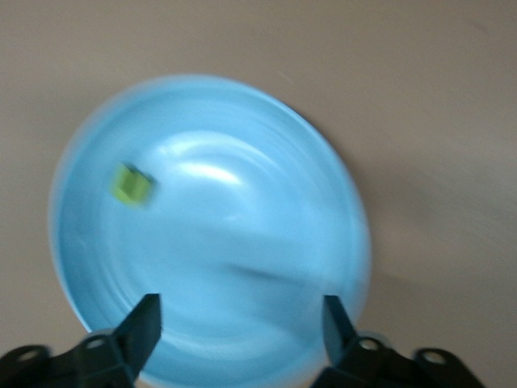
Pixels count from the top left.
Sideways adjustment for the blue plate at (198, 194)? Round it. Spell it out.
left by three centimetres

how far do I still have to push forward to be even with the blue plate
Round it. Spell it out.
five centimetres

